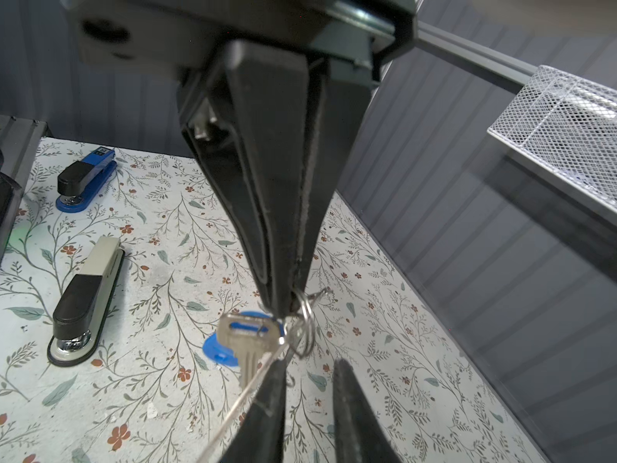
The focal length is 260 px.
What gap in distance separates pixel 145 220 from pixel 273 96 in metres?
0.482

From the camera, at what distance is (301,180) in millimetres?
82

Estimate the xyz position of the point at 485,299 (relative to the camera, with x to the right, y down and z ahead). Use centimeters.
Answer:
(38.1, 13.7, 55.7)

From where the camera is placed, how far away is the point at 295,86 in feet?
0.215

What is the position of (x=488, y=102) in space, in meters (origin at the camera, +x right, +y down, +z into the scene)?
(0.382, -0.257, 0.539)

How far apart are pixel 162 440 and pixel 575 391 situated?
637 millimetres

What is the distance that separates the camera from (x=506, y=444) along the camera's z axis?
1.441 ft

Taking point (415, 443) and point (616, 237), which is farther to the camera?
point (616, 237)

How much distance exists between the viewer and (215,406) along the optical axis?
0.311 metres

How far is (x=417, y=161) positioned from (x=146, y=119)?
66.9cm

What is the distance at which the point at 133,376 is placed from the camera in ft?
0.980

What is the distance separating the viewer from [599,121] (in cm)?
34.2

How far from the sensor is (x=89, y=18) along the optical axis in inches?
1.90

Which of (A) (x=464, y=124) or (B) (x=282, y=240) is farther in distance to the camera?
(A) (x=464, y=124)

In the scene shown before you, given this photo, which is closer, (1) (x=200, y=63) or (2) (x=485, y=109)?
(1) (x=200, y=63)

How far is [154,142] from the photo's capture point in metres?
0.636

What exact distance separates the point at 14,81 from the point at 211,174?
2.195 feet
